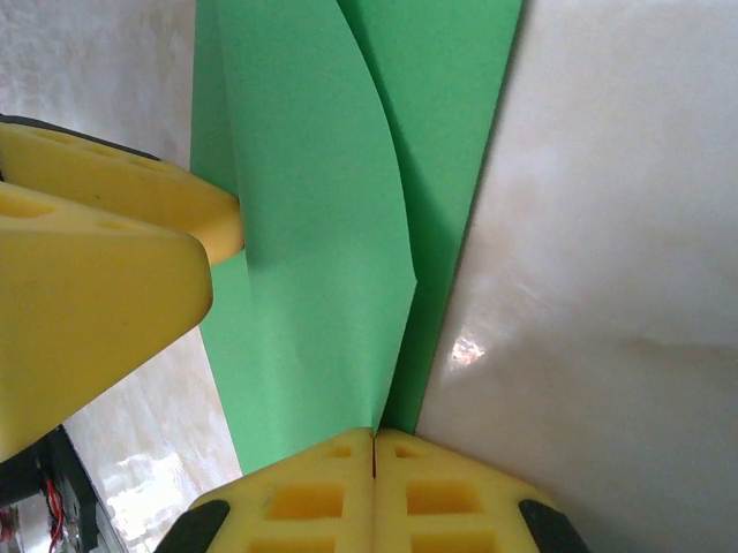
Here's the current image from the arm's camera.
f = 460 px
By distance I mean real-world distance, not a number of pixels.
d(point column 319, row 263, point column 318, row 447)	1.4 inches
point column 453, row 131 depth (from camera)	2.8 inches
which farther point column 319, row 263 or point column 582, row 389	point column 319, row 263
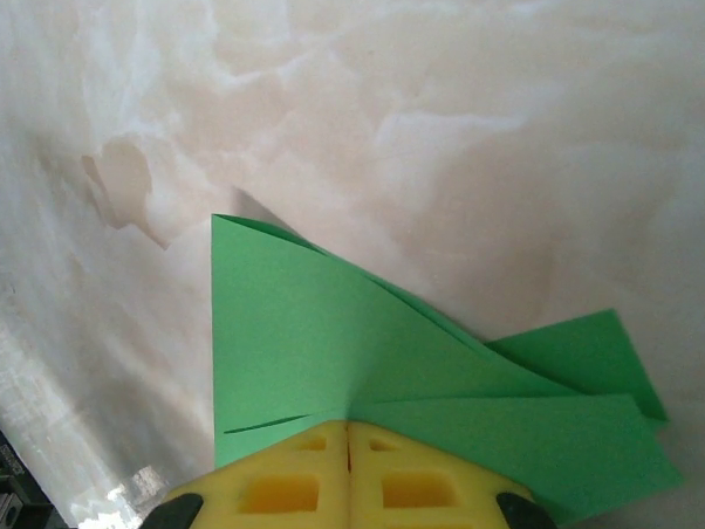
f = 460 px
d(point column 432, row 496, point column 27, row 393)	12.1 inches
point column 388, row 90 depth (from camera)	2.6 inches
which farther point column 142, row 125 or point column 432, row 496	point column 142, row 125
